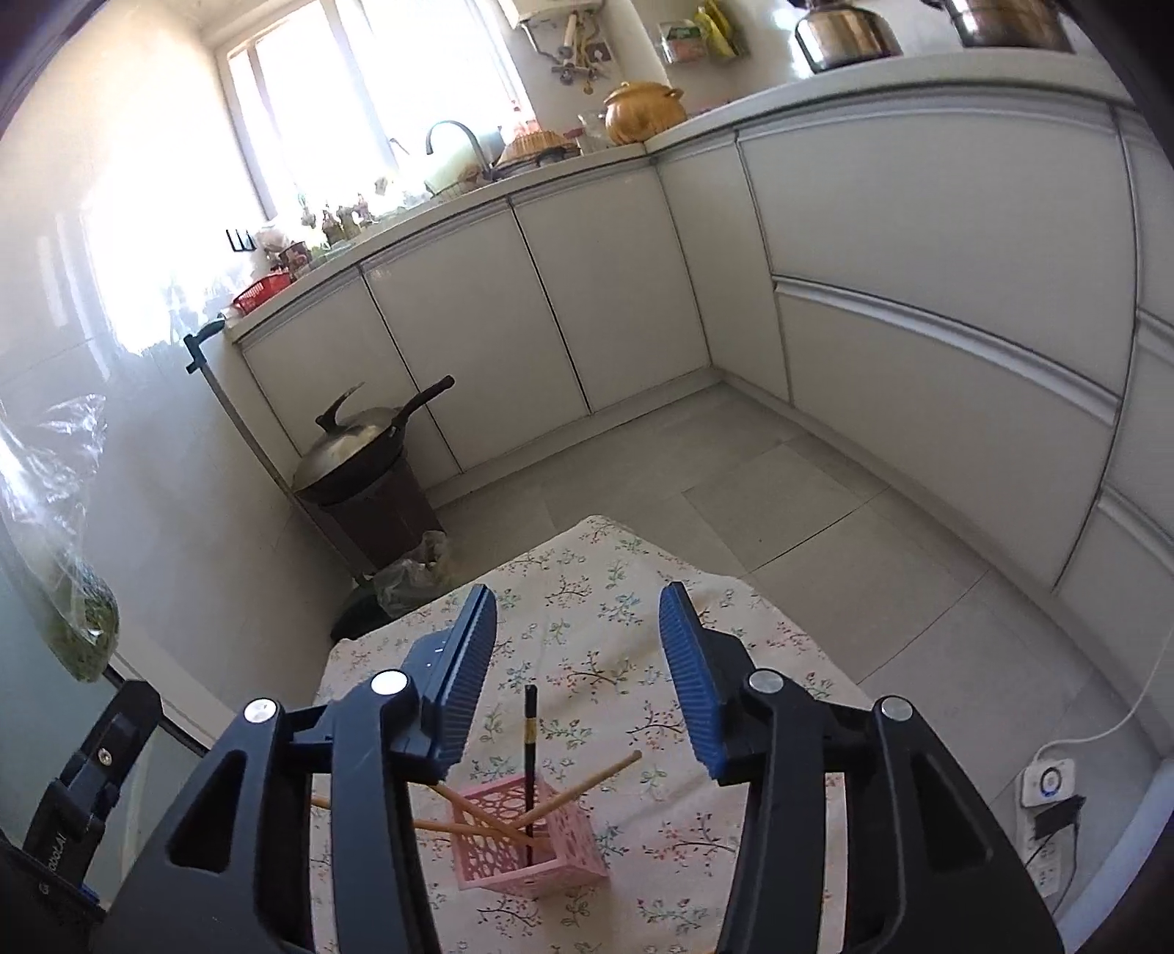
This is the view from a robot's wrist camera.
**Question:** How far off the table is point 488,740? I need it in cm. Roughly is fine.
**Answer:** 0 cm

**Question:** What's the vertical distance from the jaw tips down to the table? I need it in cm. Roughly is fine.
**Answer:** 28 cm

